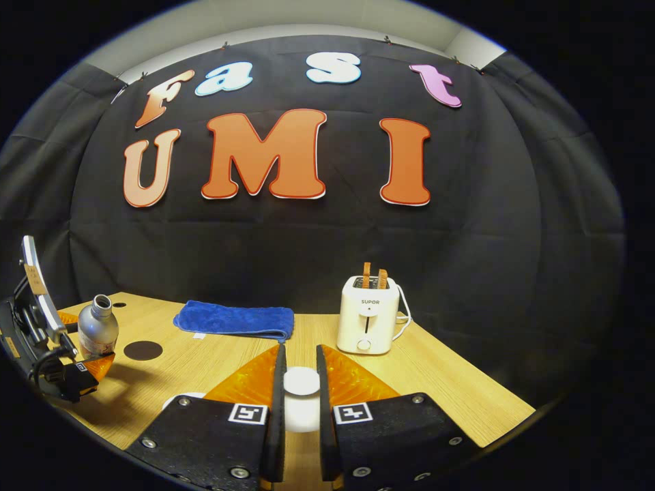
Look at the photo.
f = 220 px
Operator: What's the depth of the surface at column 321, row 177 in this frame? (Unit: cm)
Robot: 57.5 centimetres
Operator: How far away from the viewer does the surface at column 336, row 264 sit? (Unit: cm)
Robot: 62.3 centimetres
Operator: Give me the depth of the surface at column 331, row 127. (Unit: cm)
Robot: 54.8 centimetres
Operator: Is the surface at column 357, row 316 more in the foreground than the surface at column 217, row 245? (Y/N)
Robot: Y
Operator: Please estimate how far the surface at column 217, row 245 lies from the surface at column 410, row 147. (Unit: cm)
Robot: 66.9 centimetres
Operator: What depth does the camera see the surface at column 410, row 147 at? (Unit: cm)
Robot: 55.3 centimetres
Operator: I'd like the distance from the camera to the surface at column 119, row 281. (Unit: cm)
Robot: 57.7 centimetres
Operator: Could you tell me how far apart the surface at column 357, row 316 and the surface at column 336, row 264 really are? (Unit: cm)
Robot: 23.4 centimetres
